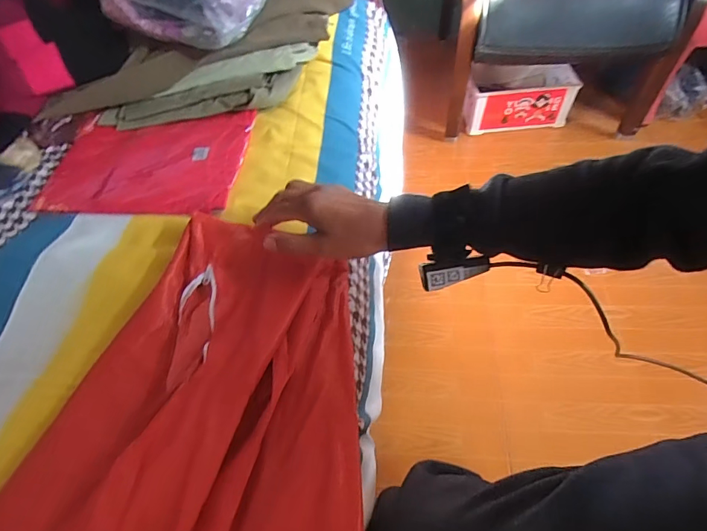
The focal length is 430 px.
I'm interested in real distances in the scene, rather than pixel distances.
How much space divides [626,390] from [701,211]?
0.784 metres

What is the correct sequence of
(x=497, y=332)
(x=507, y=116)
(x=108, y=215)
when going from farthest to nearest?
(x=507, y=116), (x=497, y=332), (x=108, y=215)

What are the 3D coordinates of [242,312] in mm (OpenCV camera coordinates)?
(-120, 51, 461)

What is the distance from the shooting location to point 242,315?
459 mm

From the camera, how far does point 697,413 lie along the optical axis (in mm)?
899

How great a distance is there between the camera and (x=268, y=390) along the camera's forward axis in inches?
16.56

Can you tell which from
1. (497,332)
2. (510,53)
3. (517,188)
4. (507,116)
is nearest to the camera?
(517,188)

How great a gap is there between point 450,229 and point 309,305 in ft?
0.593

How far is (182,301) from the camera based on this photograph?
46.0 cm

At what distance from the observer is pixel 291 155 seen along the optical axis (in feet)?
2.082

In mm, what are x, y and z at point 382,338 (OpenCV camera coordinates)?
(39, 99, 586)

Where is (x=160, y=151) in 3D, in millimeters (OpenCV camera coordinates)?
(-275, -162, 613)

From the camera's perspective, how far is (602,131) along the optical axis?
138.8 centimetres

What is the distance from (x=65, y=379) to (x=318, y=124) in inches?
18.53

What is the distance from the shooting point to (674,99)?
133.2 cm

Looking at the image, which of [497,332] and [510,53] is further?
[510,53]

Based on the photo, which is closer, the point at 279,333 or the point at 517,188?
the point at 517,188

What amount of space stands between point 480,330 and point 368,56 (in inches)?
25.84

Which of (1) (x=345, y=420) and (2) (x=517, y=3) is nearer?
(1) (x=345, y=420)

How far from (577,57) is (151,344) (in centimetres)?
122.7

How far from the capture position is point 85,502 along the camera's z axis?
1.095ft

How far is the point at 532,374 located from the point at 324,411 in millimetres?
711

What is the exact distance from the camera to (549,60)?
3.770ft
